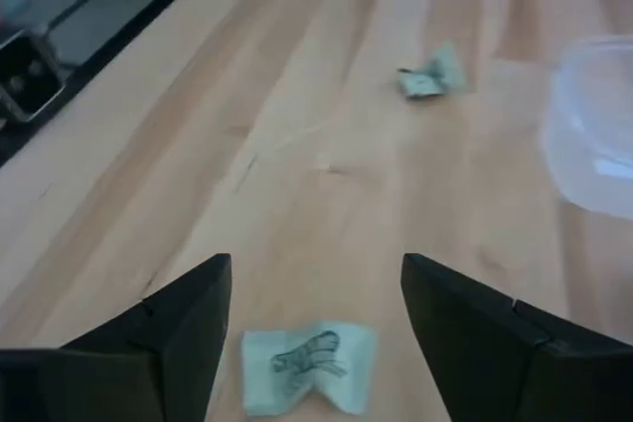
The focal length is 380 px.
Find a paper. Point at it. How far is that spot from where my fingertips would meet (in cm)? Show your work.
Where the fingertips would meet: at (326, 274), depth ≈ 10.9 cm
Paper: at (317, 358), depth ≈ 15.5 cm
Forward = object depth − fingertip depth = 15.5 − 10.9 = 4.6 cm
Right of the fingertips ≈ 0.1 cm
Down from the fingertips ≈ 4.2 cm
Distance = √(forward² + right² + down²) = √(4.6² + 0.1² + 4.2²) = 6.2 cm
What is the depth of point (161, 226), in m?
0.203
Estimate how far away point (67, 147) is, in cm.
24.4
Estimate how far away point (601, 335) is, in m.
0.062
